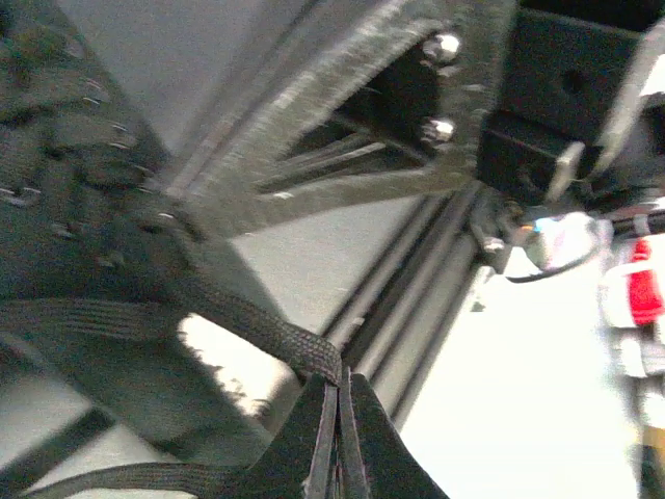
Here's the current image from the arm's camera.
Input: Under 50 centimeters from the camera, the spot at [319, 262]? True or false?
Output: true
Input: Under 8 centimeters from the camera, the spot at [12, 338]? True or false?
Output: false
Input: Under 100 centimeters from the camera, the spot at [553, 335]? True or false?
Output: true
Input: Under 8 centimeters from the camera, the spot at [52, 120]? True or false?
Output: false
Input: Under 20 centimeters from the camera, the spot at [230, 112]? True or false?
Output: true
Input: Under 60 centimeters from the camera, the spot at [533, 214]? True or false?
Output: true
